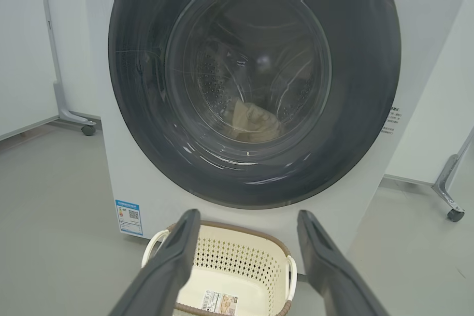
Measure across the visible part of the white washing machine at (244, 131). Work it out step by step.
Real size ≈ 57.7 cm
Endpoints: (103, 131), (402, 131)
Size in pixels = 402 - 103 = 299 px
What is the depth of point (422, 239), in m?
0.897
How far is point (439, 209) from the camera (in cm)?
110.7
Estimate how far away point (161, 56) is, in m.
0.440
